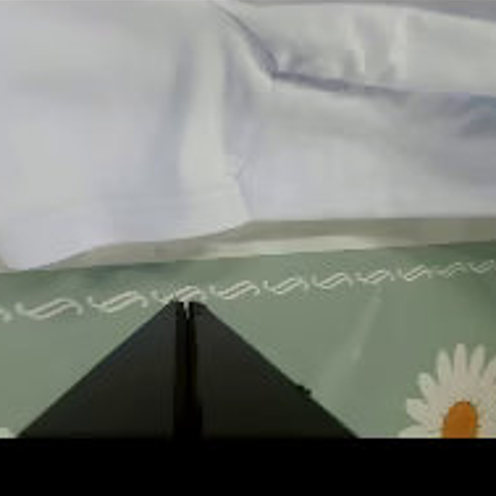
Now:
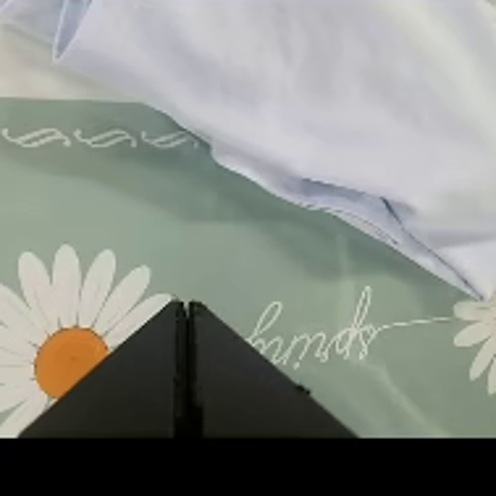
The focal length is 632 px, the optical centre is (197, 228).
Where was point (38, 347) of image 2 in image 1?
out of view
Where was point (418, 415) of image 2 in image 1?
out of view
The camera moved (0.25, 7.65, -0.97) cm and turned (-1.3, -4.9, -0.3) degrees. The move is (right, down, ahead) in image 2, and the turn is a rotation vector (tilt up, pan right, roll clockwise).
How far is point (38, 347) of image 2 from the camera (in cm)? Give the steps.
In image 1: out of view, so can't triangulate
Estimated depth: about 31.1 cm
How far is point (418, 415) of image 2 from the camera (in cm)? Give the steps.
In image 1: out of view, so can't triangulate
Estimated depth: about 40.8 cm
